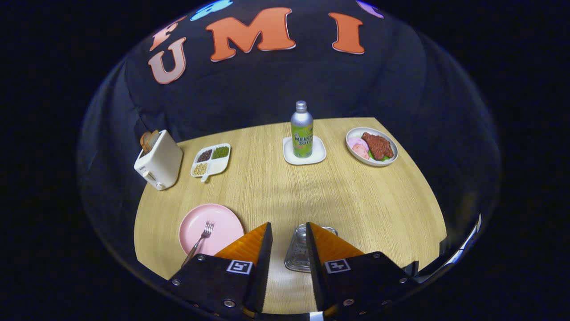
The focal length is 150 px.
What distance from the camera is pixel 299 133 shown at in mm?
378

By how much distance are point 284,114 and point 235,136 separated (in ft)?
0.835

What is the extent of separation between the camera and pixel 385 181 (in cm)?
36.2

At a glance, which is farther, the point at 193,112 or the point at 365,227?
the point at 193,112

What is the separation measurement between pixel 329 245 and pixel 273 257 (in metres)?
0.245

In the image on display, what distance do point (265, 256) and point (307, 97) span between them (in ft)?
2.166

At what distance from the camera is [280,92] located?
55.6 cm

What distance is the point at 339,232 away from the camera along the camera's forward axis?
0.953 ft

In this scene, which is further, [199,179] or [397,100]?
[397,100]

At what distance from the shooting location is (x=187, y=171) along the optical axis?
0.480m

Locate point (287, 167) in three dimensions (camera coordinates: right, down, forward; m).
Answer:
(-0.005, 0.003, 0.449)

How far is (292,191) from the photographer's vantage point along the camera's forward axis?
1.263 feet

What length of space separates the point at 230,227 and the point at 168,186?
33.1cm

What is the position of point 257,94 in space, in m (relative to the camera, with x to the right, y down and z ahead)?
(-0.139, -0.367, 0.564)

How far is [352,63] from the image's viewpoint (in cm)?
41.8

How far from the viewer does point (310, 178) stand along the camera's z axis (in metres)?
0.409

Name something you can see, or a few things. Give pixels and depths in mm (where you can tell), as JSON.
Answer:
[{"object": "metal cutlery holder", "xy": [299, 254]}, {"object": "green bottle", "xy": [302, 129], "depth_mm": 366}, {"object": "divided snack tray", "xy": [212, 160], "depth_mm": 483}, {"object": "metal fork", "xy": [199, 243], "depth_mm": 279}, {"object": "white toaster", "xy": [159, 162]}, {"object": "pink plate", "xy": [225, 225], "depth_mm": 317}]

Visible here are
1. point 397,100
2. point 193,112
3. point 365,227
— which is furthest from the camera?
point 193,112
